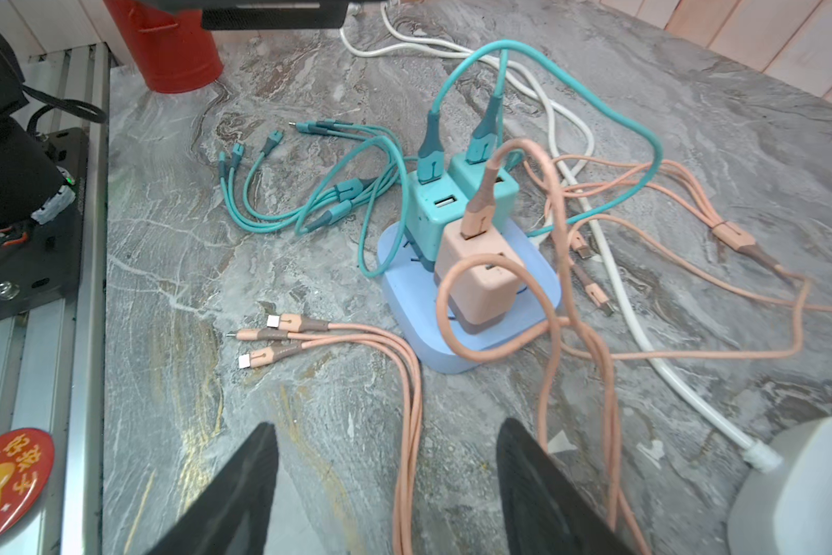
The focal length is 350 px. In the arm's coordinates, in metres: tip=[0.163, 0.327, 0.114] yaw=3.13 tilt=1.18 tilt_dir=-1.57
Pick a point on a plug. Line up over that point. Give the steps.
Plug: pixel (484, 291)
Where the gripper would land: (383, 494)
Gap right in the picture ≈ 0.047 m
Gap up in the picture ≈ 0.065 m
Picture right, in the arm's axes = (cos(yaw), sin(yaw)) = (cos(3.13), sin(3.13)) = (-1.000, 0.012)
Picture up, in the arm's axes = (-sin(yaw), cos(yaw)) = (-0.012, -1.000)
Move = gap right × picture right + gap up × picture up = 0.047 × (-1.000, 0.012) + 0.065 × (-0.012, -1.000) = (-0.048, -0.064) m
Target = tip + move = (0.163, 0.327) + (-0.048, -0.064) = (0.115, 0.263) m
Distance to move = √((-0.048)² + (-0.064)²) = 0.080 m
Lined up to begin with (within 0.02 m)? 0.080 ≥ 0.02, so no
